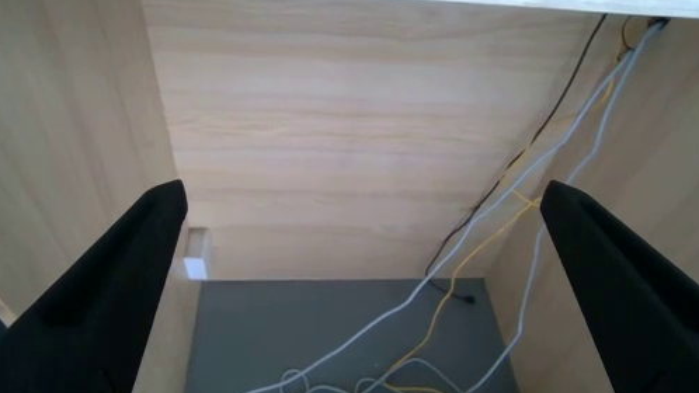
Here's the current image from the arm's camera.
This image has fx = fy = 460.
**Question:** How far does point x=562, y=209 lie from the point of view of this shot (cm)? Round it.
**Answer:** 12 centimeters

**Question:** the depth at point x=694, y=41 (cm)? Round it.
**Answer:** 63 centimeters

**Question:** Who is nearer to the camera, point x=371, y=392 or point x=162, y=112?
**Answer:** point x=162, y=112

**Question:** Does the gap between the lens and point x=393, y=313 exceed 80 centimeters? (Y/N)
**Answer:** Y

